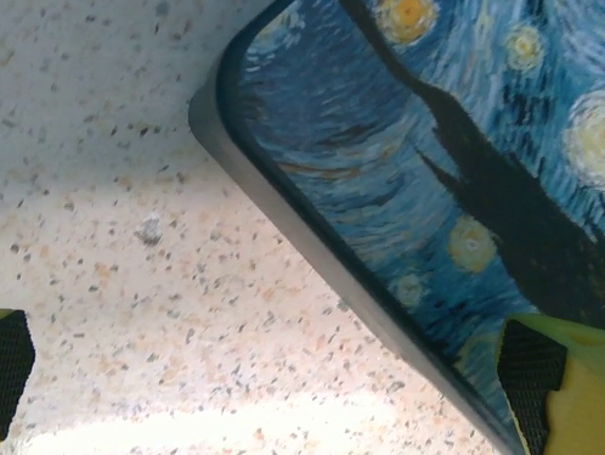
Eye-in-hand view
Operator: how far ahead along the gripper direction is the box lid seen at (448, 114)
Robot: 21mm
Operator: Where does the small grey crumb seen at (151, 228) sit, left or right, with respect to the gripper?
1: right 2: left
Robot: 2: left
Operator: Gripper pointing at the box lid seen at (448, 114) with under 23mm of offset from its axis?
1: No 2: Yes
Robot: 1: No
